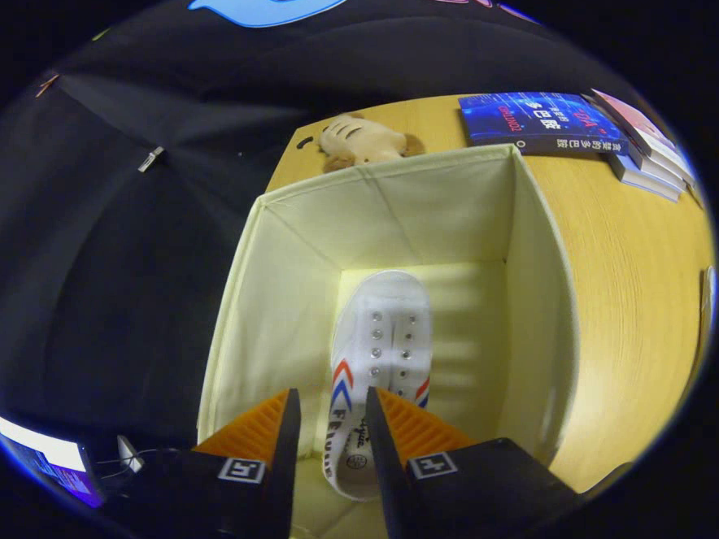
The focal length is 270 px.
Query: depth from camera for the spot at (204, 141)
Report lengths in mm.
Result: approximately 666 millimeters
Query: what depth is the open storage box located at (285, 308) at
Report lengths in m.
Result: approximately 0.231 meters
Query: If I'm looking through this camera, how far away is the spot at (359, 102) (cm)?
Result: approximately 57.9 centimeters
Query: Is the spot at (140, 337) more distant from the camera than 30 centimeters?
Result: yes
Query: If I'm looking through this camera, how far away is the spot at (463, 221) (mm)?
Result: approximately 205 millimeters
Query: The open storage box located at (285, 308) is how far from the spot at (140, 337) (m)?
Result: approximately 0.650 meters
